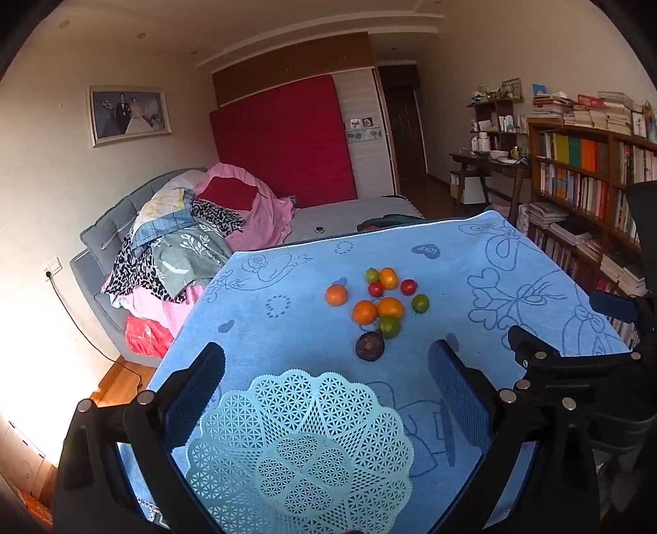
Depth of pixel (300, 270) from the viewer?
Around 0.571 m

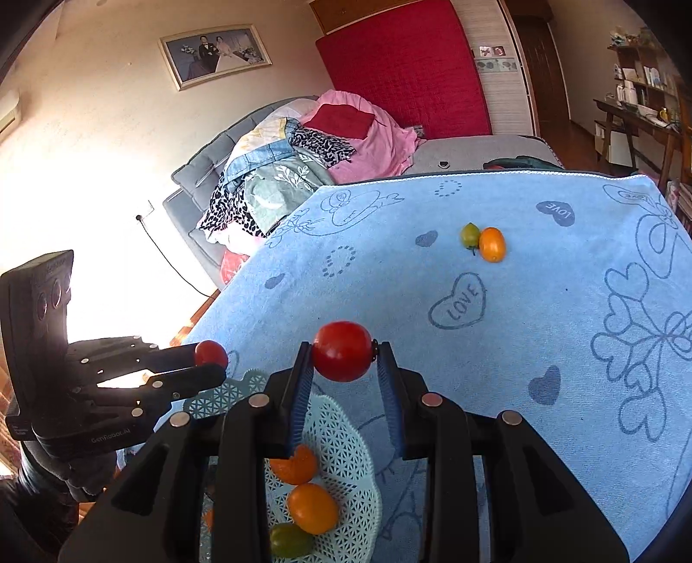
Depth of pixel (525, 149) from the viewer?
Around 1.314 m

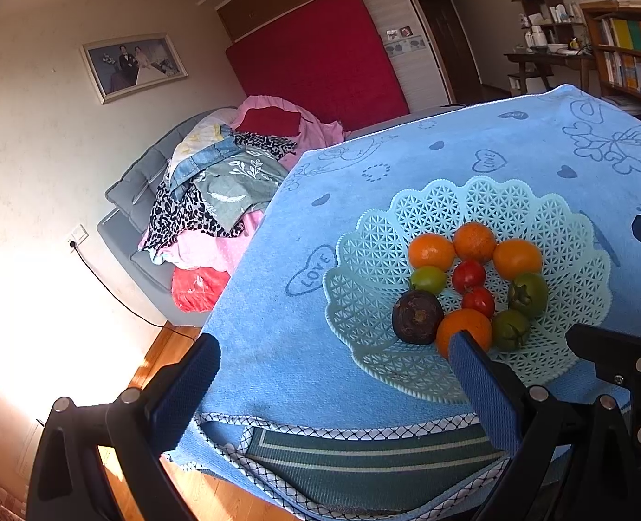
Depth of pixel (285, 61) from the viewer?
Around 2.764 m

